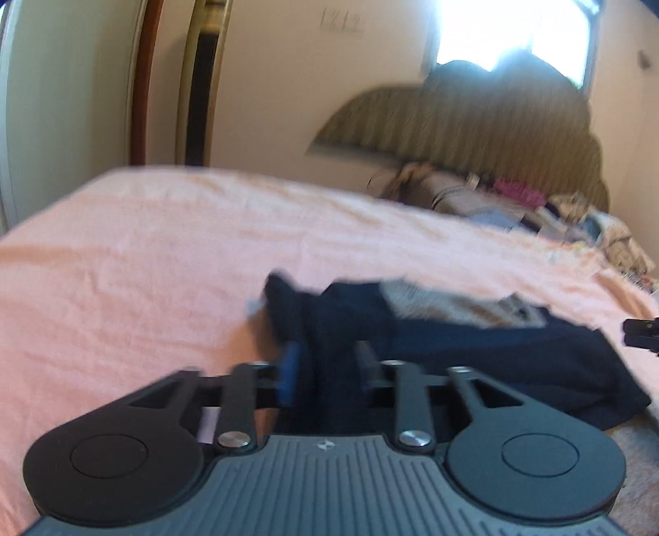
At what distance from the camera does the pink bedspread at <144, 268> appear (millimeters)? Depth: 249 mm.
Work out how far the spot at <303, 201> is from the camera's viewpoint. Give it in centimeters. I'd say 47 cm.
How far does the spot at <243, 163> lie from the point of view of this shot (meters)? Looks like 1.17 m.
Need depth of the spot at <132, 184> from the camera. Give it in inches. Looks like 16 in.
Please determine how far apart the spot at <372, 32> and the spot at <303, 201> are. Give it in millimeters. My estimate is 1007 mm.
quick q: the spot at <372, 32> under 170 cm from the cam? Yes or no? yes
